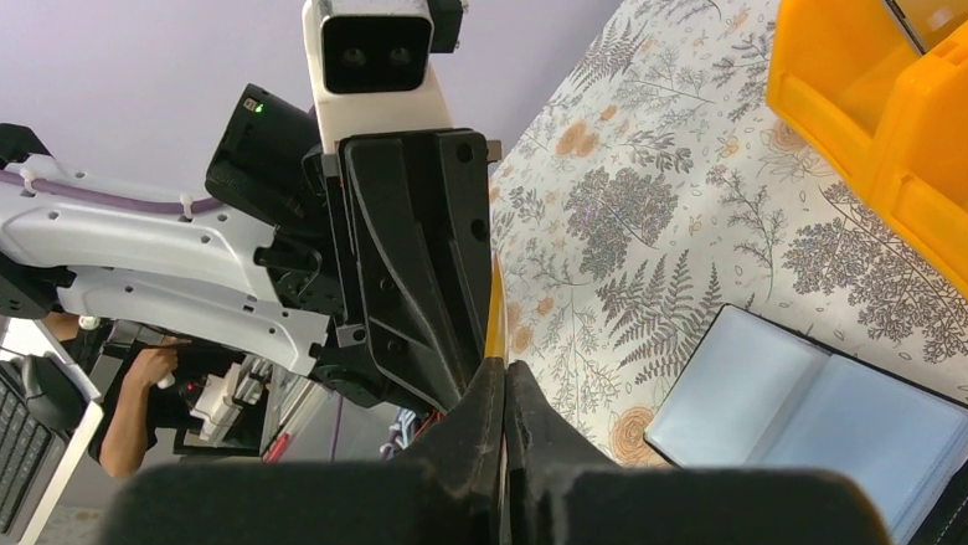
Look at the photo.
### Relative to the hand, does the yellow bin at (916, 121) fall on the left or right? Answer in a sentence.
With the gripper as reference, the yellow bin at (916, 121) sits to the right.

